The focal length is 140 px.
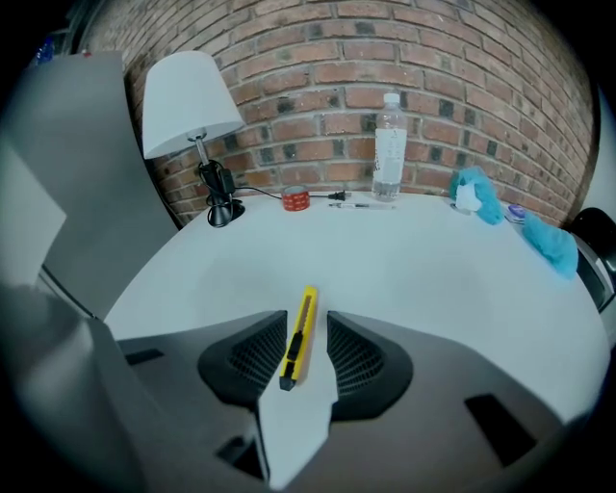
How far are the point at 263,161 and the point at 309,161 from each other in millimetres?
130

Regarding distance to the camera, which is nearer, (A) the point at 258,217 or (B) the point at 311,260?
(B) the point at 311,260

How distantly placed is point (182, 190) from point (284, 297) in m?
0.64

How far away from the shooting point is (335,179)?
361 millimetres

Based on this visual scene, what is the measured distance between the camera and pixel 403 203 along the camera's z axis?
0.29 metres

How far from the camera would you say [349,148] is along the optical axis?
1.000 feet

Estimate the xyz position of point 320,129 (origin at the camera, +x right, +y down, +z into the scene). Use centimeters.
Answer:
(3.4, -26.0, 28.9)

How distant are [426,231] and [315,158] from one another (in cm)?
29.8

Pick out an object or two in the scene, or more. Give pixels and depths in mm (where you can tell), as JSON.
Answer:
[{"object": "clear bottle", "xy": [390, 159]}, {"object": "pen", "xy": [351, 205], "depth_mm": 300}, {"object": "red tape roll", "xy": [295, 199], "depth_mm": 300}]

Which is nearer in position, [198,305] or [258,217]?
[198,305]

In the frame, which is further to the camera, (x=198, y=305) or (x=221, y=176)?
(x=221, y=176)

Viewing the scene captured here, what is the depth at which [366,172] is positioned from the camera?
332 millimetres

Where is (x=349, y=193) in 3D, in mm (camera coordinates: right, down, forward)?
(108, -117, 336)

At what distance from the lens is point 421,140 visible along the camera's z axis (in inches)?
9.65

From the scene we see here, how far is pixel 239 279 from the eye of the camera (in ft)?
0.62

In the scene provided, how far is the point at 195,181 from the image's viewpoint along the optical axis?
1.443 feet

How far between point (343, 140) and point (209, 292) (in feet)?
1.31

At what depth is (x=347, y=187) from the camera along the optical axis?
0.37 meters
